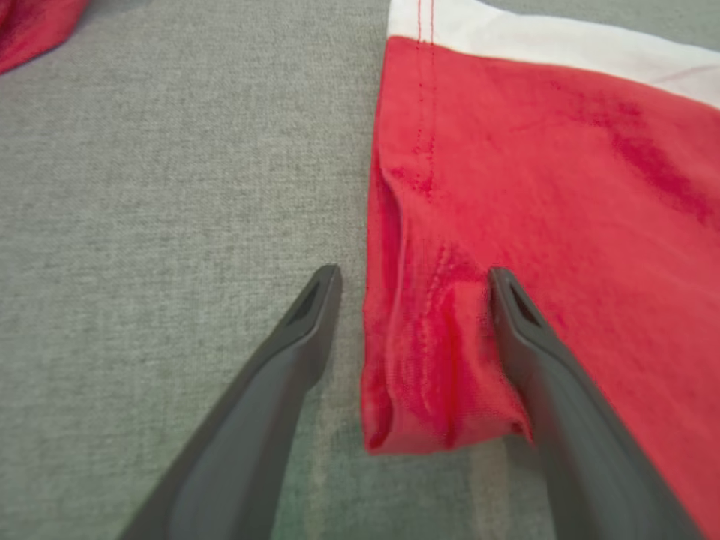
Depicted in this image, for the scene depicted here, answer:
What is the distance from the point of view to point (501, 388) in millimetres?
85

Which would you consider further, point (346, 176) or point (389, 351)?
point (346, 176)

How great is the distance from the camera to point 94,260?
10.5 centimetres

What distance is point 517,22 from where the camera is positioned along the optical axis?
0.14m

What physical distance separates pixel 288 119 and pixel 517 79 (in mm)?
86

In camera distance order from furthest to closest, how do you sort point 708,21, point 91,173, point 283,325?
point 708,21
point 91,173
point 283,325

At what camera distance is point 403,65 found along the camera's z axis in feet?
0.43

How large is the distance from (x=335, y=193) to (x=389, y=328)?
1.85 inches

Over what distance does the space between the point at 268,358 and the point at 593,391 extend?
0.06m

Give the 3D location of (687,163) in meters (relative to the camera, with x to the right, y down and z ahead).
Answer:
(0.112, -0.036, 0.110)

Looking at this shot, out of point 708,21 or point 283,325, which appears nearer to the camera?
point 283,325

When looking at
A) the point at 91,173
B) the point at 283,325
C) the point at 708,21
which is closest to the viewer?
the point at 283,325

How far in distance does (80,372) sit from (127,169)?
61mm

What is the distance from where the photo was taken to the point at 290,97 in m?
0.13

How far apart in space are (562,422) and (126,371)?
9.7cm

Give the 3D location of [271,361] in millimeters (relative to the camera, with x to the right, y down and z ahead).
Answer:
(-17, 18, 74)

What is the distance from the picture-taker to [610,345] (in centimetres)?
9.3

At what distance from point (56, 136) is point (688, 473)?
0.21 meters

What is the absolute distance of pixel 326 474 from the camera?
8.5 cm

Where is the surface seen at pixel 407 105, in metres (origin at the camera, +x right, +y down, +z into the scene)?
(0.017, -0.058, 0.126)

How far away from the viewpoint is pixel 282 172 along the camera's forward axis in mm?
119

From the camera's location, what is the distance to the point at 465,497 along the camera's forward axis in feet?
0.27

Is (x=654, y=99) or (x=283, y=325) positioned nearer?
(x=283, y=325)
